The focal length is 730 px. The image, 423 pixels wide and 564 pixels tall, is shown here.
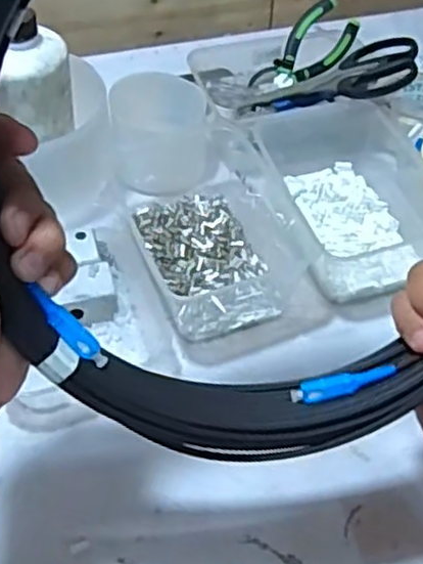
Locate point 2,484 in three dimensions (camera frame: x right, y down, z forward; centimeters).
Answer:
(-12.8, 12.4, 46.5)

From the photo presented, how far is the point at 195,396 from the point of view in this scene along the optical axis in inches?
13.96

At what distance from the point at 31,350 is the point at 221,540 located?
0.195 m

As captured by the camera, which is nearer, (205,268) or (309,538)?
(309,538)

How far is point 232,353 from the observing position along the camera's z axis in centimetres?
53.7

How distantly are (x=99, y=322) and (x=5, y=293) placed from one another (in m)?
0.236

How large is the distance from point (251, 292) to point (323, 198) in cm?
11.9

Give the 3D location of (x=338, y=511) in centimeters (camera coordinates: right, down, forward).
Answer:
(7.9, 14.1, 45.3)

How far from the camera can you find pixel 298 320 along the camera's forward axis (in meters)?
0.556

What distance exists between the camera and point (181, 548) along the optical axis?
0.436 meters

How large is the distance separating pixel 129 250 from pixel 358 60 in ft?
0.901

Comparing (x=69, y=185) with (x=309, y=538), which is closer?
(x=309, y=538)

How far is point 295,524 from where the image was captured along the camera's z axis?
17.59 inches

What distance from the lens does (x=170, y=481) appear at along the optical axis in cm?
46.4

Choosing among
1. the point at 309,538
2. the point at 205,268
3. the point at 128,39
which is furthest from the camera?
the point at 128,39

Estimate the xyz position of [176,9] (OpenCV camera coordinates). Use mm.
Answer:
(-44, -348, 918)

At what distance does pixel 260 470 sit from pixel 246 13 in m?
0.683

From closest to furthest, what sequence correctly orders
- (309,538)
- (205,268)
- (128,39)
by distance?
(309,538) → (205,268) → (128,39)

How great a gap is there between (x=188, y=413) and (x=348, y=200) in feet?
1.083

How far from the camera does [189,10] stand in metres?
0.927

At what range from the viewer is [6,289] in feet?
0.999

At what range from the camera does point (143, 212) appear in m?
0.607
